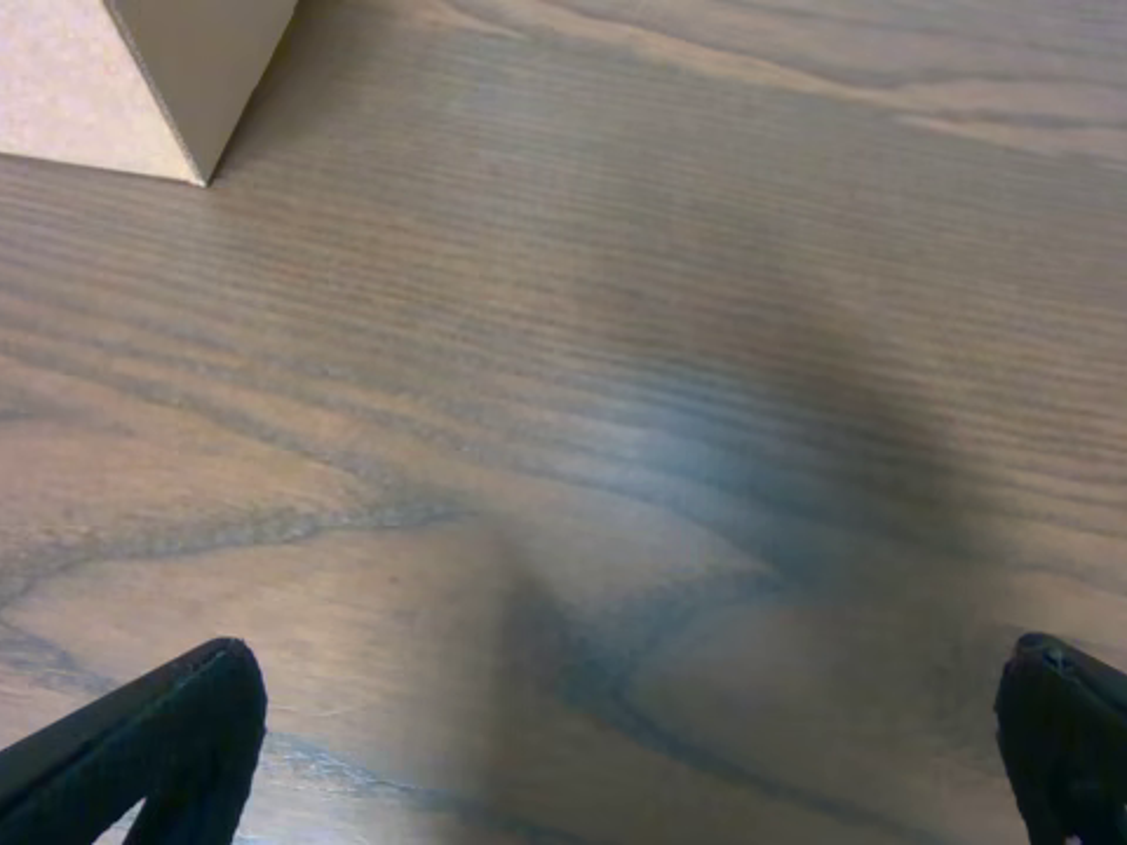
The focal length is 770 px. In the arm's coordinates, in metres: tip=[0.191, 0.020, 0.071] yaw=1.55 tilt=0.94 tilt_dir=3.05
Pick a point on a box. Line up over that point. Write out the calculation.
Box: pixel (99, 83)
Spot straight below the gripper: (584, 762)
Offset right in the image ≈ -0.139 m
Offset up in the image ≈ 0.162 m
Image right, in the arm's axes = (cos(yaw), sin(yaw)) = (cos(1.55), sin(1.55)) = (0.021, 1.000)
Image up, in the arm's axes = (-sin(yaw), cos(yaw)) = (-1.000, 0.021)
Move = offset right × image right + offset up × image up = -0.139 × (0.021, 1.000) + 0.162 × (-1.000, 0.021) = (-0.165, -0.136) m
Goal = tip + move = (0.191, 0.020) + (-0.165, -0.136) = (0.026, -0.116) m
Distance to move = √((-0.165)² + (-0.136)²) = 0.214 m
Lined up to begin with (within 0.02 m)? 0.214 ≥ 0.02, so no
